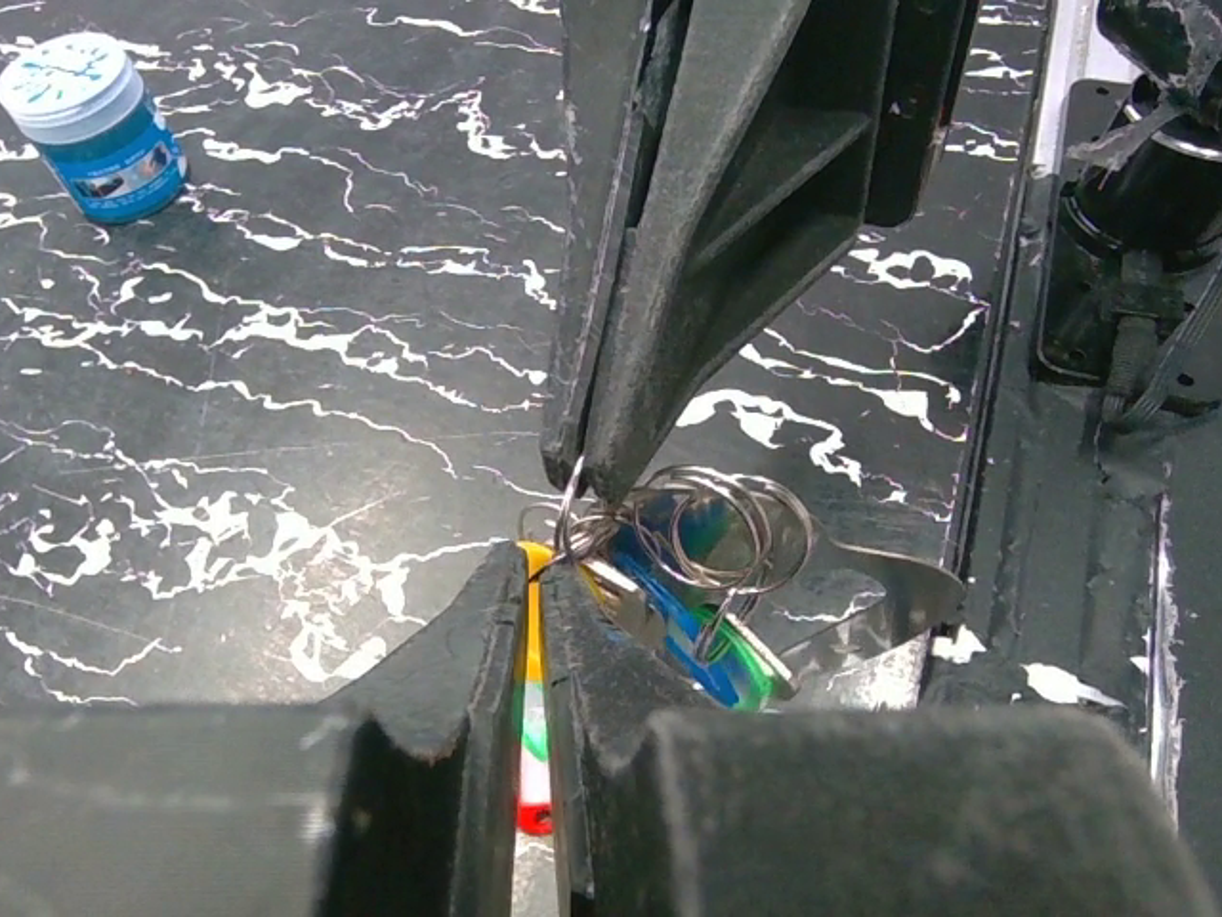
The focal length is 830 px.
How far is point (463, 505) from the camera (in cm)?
33.4
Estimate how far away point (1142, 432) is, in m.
0.323
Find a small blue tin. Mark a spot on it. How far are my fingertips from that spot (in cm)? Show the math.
Where the fingertips would meet: pixel (531, 565), depth ≈ 14.9 cm
Small blue tin: pixel (73, 96), depth ≈ 39.1 cm
Forward = object depth - fingertip depth = 39.1 - 14.9 = 24.2 cm
Right of the fingertips ≈ -22.3 cm
Down from the fingertips ≈ -19.5 cm
Straight-line distance = √(forward² + right² + down²) = √(24.2² + (-22.3)² + (-19.5)²) = 38.3 cm
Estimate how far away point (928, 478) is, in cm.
32.2
